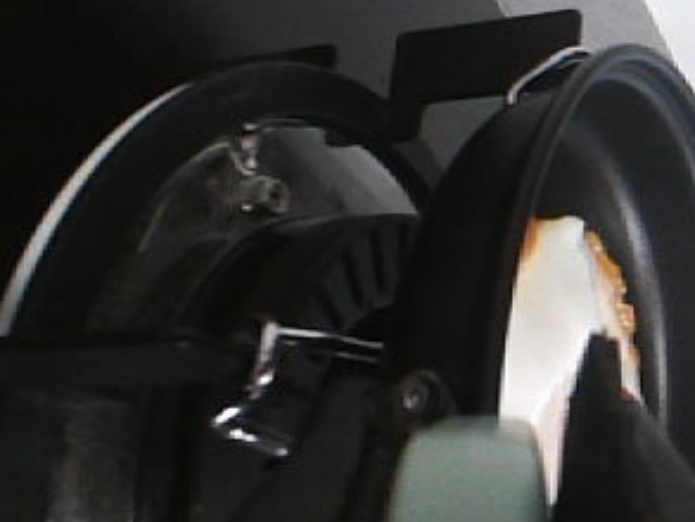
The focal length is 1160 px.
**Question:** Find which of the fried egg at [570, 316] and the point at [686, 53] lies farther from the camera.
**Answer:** The point at [686, 53].

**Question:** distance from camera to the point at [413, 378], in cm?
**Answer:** 13.3 cm.

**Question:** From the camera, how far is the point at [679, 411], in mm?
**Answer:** 301 mm.

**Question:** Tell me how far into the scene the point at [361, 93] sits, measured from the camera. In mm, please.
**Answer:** 280 mm.

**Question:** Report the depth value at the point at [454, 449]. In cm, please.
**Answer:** 10.5 cm.

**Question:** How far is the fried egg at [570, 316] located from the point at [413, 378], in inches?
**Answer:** 5.1 in.

